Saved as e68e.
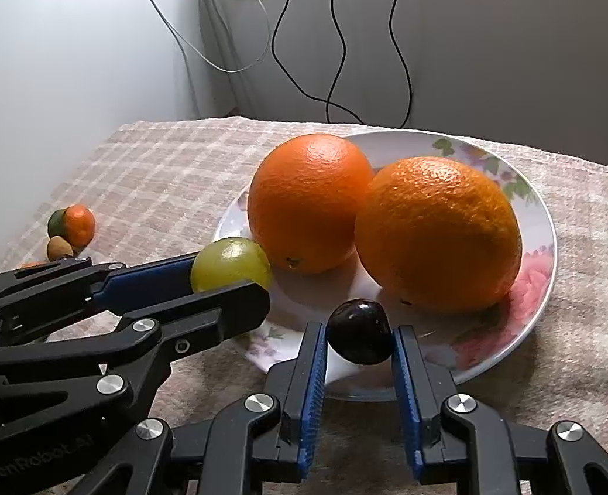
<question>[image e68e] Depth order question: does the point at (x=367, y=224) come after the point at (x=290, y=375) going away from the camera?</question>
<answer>Yes</answer>
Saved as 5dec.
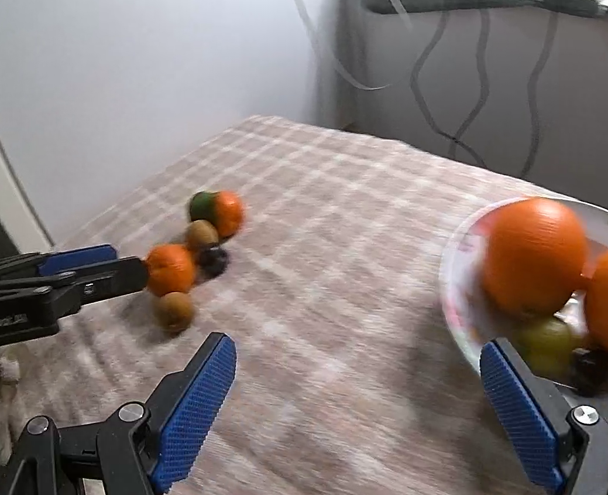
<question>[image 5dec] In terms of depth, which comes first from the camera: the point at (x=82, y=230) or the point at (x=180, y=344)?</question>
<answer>The point at (x=180, y=344)</answer>
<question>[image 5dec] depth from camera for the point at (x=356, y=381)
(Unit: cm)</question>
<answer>18.7 cm</answer>
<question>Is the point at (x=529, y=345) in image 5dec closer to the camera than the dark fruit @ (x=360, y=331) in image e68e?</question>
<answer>No</answer>
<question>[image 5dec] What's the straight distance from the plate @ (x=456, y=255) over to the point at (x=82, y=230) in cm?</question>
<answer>39.1 cm</answer>
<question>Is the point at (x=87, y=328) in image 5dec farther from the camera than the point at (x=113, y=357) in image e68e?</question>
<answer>Yes</answer>
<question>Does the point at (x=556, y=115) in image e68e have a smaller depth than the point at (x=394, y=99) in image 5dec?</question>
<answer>Yes</answer>
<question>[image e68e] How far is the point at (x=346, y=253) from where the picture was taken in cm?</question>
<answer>17.2 cm</answer>
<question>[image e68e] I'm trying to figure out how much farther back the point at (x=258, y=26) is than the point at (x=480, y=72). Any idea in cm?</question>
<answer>11.3 cm</answer>
